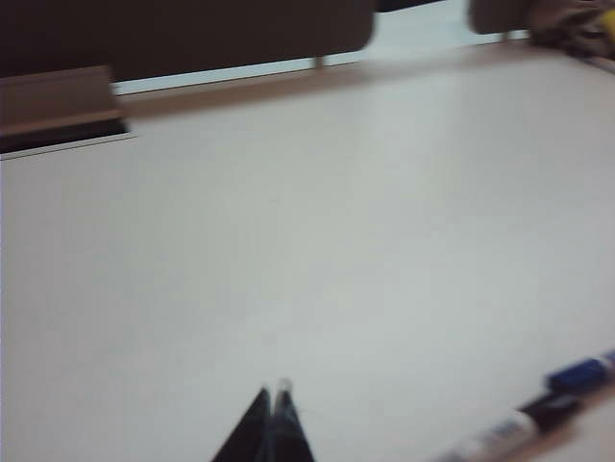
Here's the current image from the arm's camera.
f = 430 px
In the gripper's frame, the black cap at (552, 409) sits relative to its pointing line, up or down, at 10 cm down.
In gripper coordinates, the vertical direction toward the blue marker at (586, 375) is down.
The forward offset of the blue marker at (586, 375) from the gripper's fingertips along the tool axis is 10 cm.
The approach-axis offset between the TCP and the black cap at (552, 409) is 8 cm.
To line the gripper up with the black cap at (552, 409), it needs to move 13 cm right.
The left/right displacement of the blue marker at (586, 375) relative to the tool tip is 15 cm right.
